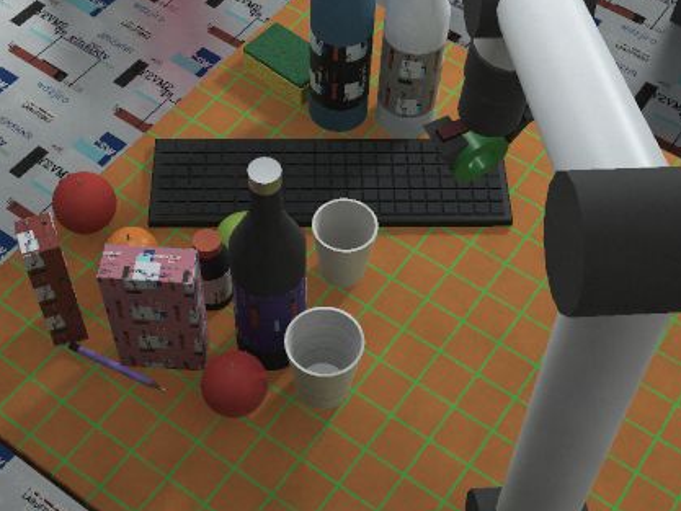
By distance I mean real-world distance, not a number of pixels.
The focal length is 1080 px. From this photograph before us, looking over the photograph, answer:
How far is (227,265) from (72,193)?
0.680 ft

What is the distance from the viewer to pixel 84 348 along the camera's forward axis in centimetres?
117.6

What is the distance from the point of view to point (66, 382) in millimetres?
1161

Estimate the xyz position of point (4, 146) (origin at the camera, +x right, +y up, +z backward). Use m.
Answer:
(-0.787, 0.256, -2.517)

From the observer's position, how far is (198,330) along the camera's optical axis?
1102mm

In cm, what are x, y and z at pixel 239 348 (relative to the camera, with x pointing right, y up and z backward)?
(-11.1, -10.2, -118.1)

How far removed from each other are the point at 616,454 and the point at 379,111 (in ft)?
1.682

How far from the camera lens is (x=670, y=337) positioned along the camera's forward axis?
121.9cm

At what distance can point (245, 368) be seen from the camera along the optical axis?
110.7 centimetres

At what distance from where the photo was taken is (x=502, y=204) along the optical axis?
1.296m

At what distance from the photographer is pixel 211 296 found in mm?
1192

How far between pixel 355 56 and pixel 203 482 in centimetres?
51.9

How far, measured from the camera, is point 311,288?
1.240 m

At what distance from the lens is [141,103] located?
8.548 ft

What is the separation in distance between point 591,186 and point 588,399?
0.171m

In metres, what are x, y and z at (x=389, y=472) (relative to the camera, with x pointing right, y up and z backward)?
(0.051, -0.224, -1.116)

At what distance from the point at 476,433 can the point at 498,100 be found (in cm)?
38.0
